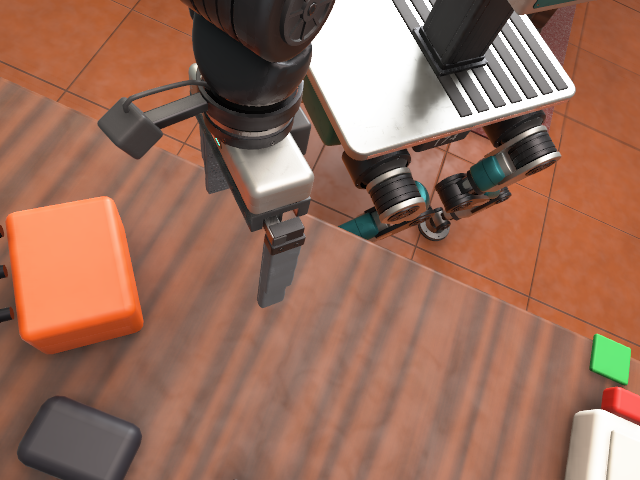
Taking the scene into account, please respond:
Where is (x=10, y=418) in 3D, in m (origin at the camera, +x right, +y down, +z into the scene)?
(-0.296, 0.171, 0.485)

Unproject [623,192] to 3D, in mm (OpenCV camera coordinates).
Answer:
(1068, -167, 1783)

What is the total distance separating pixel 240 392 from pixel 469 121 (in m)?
0.700

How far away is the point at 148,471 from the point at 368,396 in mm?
236

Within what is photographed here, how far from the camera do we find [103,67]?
1558 mm

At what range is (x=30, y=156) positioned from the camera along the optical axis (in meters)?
0.591

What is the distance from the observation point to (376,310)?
1.975 feet

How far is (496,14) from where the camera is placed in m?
0.907

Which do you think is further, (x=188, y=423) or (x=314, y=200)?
(x=314, y=200)

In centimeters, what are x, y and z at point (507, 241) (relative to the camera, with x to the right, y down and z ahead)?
(59.4, 0.5, 160.6)

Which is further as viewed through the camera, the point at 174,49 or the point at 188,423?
the point at 174,49

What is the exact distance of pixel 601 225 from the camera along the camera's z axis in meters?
1.706

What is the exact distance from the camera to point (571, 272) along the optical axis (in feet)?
5.277

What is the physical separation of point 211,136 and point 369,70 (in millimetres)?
672

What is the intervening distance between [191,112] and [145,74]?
1.416 m

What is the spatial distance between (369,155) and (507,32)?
47.0 centimetres

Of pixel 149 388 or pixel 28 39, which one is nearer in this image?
pixel 149 388

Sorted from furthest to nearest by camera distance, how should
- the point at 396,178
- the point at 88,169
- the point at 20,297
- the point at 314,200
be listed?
the point at 314,200 > the point at 396,178 > the point at 88,169 > the point at 20,297

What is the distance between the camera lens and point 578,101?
191.6 cm

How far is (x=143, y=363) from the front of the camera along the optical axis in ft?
1.731

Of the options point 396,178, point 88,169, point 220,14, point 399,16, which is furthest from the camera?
point 399,16

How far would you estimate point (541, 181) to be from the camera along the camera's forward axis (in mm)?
1729

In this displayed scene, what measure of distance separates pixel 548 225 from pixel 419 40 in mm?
914
